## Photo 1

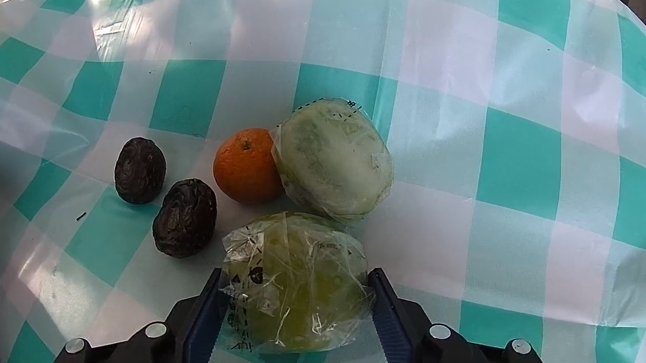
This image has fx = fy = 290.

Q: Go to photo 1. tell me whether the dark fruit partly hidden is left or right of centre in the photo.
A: left
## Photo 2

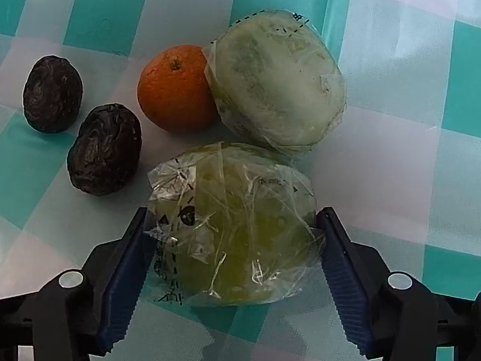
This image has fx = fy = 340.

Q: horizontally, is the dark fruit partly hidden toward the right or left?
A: left
